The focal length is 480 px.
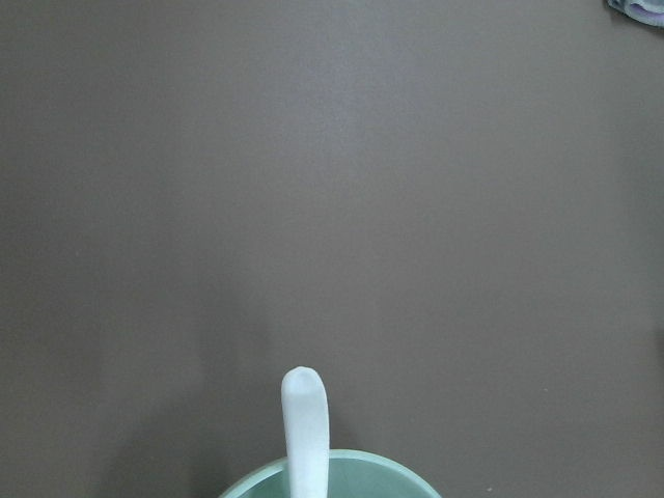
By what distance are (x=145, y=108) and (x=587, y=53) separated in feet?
1.045

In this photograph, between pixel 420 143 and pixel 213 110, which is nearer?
pixel 213 110

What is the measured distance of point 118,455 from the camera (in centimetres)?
21.9

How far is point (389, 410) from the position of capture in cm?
26.3

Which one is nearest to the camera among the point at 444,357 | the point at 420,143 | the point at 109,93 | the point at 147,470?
the point at 147,470

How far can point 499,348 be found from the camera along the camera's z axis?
0.292 metres

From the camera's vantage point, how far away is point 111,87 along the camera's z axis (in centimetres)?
24.8

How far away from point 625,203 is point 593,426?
15.8 cm

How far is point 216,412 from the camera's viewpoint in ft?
0.772

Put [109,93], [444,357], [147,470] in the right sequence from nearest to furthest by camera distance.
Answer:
[147,470] < [109,93] < [444,357]

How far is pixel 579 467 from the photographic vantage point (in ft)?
0.963

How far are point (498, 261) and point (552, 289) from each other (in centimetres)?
4.3

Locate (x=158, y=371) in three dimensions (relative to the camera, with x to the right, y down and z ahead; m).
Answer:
(-0.083, 0.057, 0.231)

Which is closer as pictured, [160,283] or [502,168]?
[160,283]

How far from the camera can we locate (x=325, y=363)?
257 mm

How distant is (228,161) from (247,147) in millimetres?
13

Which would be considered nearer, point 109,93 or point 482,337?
point 109,93

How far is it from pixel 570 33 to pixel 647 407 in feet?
0.891

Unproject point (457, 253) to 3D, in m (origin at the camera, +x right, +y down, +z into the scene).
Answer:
(0.076, 0.001, 0.294)

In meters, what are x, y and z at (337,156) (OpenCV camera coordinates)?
(0.003, -0.056, 0.281)

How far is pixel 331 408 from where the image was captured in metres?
0.253

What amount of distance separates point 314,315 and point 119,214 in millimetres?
111

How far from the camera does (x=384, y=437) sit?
0.259 m
